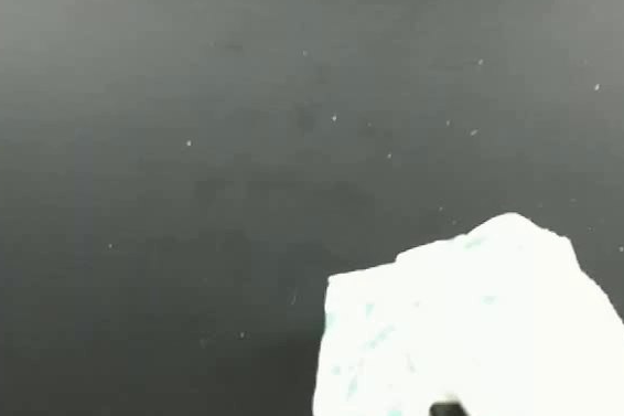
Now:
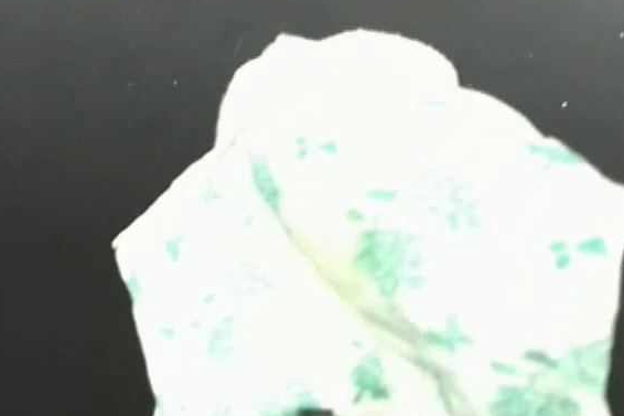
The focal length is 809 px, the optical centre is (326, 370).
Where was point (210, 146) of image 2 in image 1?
[276, 382]
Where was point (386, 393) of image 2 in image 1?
out of view
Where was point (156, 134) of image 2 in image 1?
[227, 379]
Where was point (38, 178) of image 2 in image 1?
out of view
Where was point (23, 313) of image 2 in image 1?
out of view
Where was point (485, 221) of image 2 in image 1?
out of view
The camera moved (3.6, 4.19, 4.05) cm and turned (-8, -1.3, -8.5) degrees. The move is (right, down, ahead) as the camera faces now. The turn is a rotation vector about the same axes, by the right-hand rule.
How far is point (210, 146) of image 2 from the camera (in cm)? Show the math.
Same point in image 1: (276, 382)
Lens distortion: small
Without the rotation = (276, 382) rotated by (8, 1.3, 8.5) degrees = (301, 263)
Shift in y = 263 − 146 = 117 px
Pixels from centre = 263 − 370 = -107 px
Depth = (focal length × move down − pixels from centre × move ahead) ÷ shift = (809 × 4.19 − (-107) × 4.05) ÷ 117 = (3389.71 − (-433.35)) ÷ 117 = 3823.06 ÷ 117 = 32.7 cm
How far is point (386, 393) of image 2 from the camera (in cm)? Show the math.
Same point in image 1: out of view, so can't triangulate
Depth ≈ 16.1 cm
